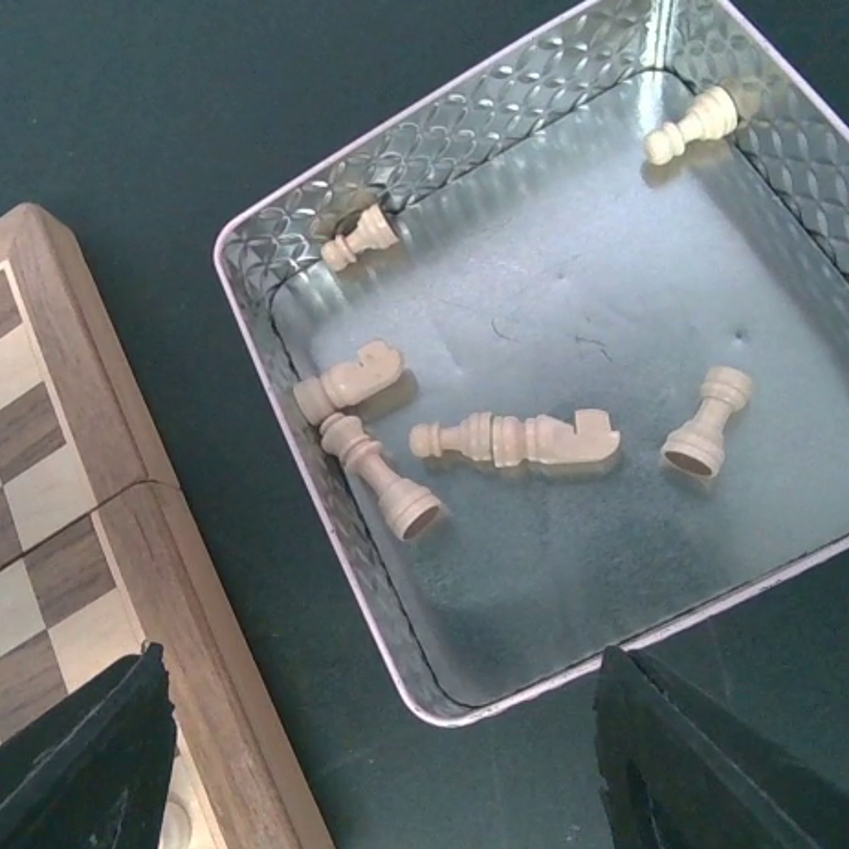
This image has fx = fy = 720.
Relative to the gripper, where exactly is the shallow embossed metal tray @ x=518, y=110: left/right, above/below, ahead/behind? I need it in mm. A rough figure will do.
The shallow embossed metal tray @ x=518, y=110 is 47 mm to the right, 67 mm up and 201 mm forward.
